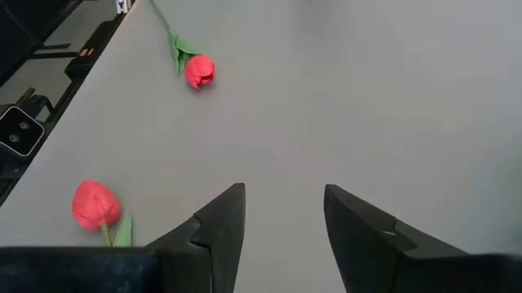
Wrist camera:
**how far to strafe and how far to raise or lower to aim at the red tulip at (200, 68)**
8.7 centimeters left and 3.3 centimeters up

**sideways move needed to align with the tulip stem at (103, 225)?**
14.5 centimeters left

**Need depth of the tulip stem at (103, 225) from the camera.**
22.2 centimeters

